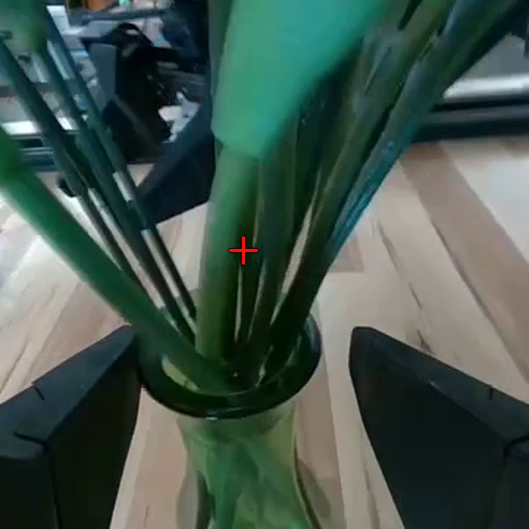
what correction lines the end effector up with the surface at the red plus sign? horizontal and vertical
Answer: left: 0.4 cm and up: 3.1 cm
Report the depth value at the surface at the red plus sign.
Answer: 8.1 cm
